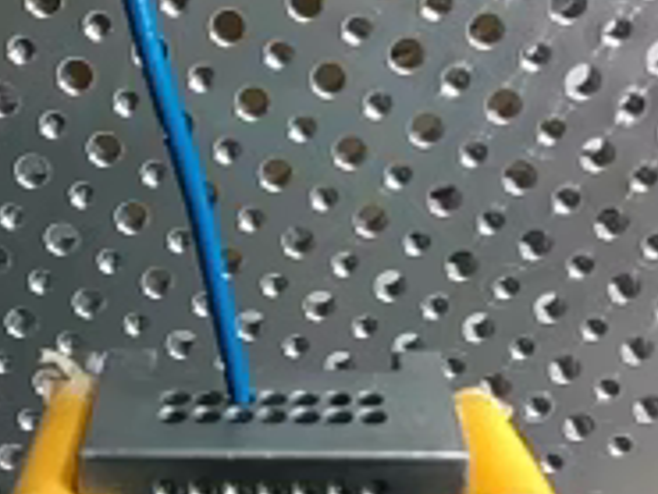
What's the distance from my viewpoint to the spot at pixel column 577, row 65, in inches? Just the number.
10.7
depth of the spot at pixel column 631, row 371
I need it in inches. Just the number.
12.1
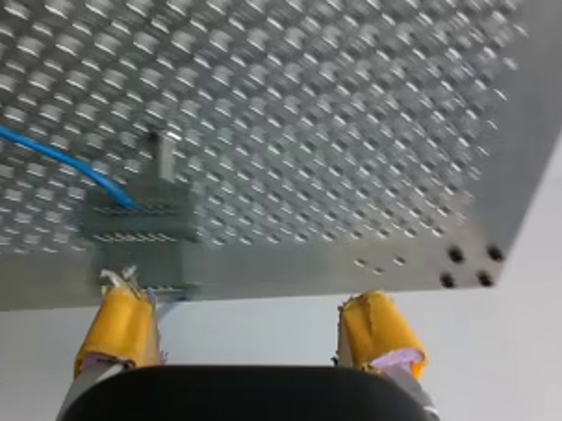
What's the distance from my viewpoint to the spot at pixel column 314, row 388, in inches? Just the number.
3.2
depth of the perforated metal bench at column 357, row 97
I need it in inches. Just the number.
13.1
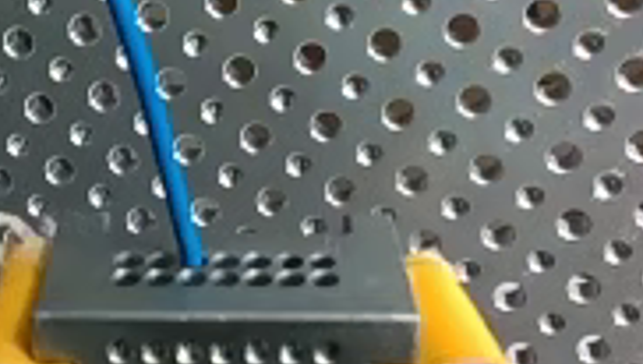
What's the distance from my viewpoint to the perforated table at column 605, row 26, in inches? Just the number.
10.9
depth of the spot at pixel column 605, row 167
I need it in inches. Just the number.
11.5
